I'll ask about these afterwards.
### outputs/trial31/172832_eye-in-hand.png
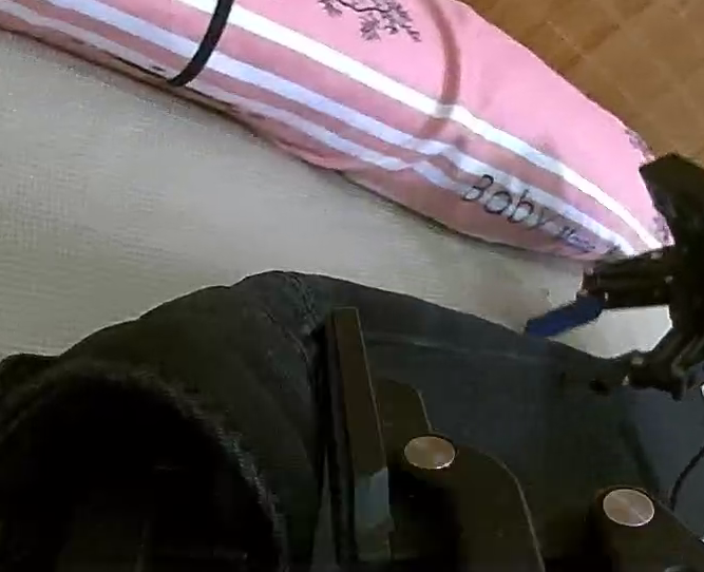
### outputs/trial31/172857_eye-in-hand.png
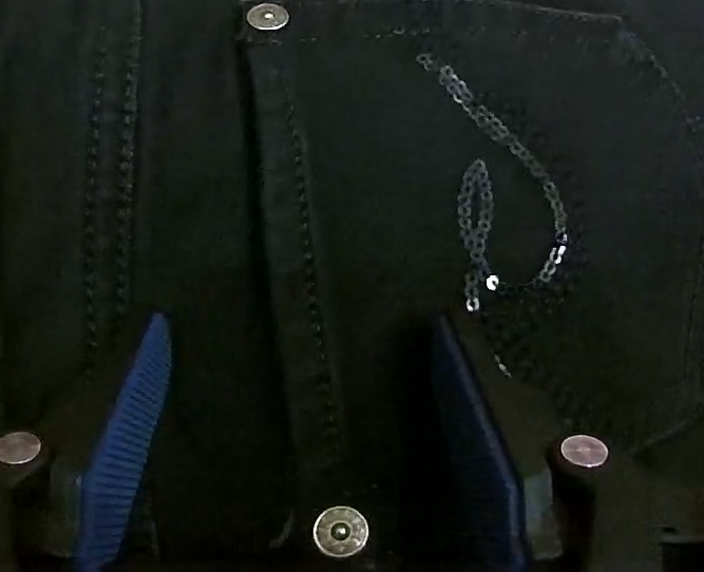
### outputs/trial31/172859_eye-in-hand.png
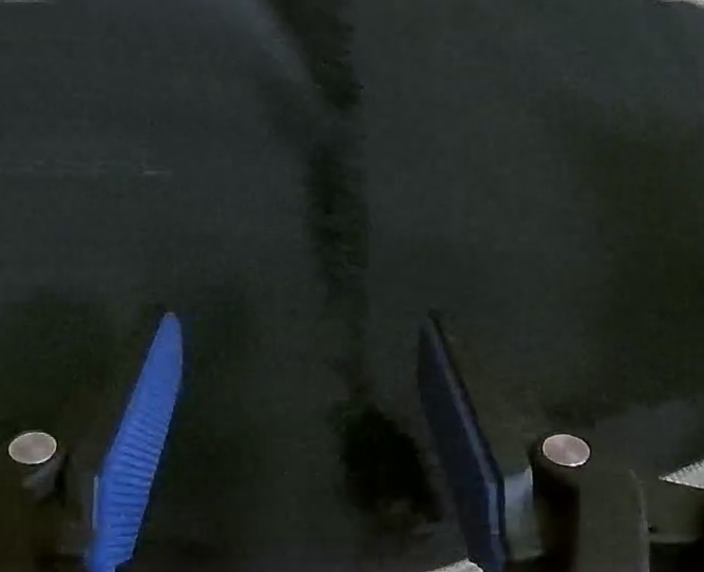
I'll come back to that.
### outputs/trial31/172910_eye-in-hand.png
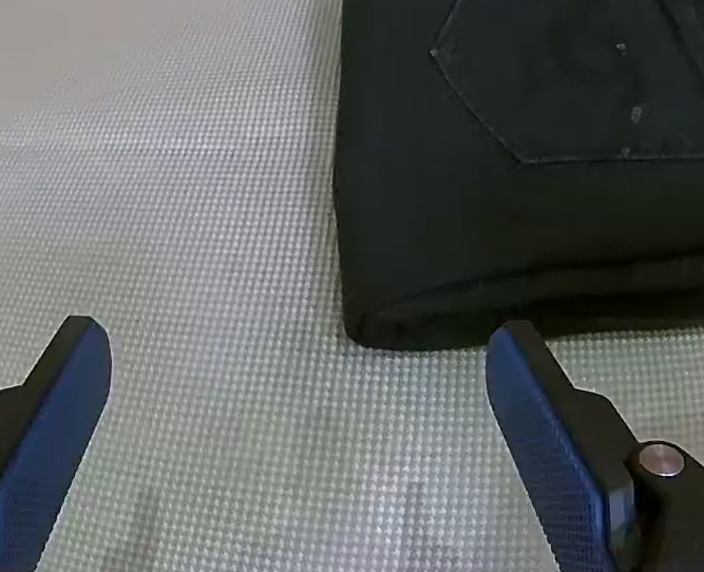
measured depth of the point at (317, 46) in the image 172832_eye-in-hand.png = 28.9 cm.
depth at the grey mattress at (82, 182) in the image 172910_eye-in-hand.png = 26.8 cm.
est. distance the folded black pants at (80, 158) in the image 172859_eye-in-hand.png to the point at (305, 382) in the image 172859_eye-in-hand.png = 8.6 cm.
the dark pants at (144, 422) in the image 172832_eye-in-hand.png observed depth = 8.1 cm.
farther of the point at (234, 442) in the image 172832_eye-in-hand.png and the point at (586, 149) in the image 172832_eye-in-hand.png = The point at (586, 149) in the image 172832_eye-in-hand.png.
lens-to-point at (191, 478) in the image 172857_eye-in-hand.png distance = 11.0 cm.
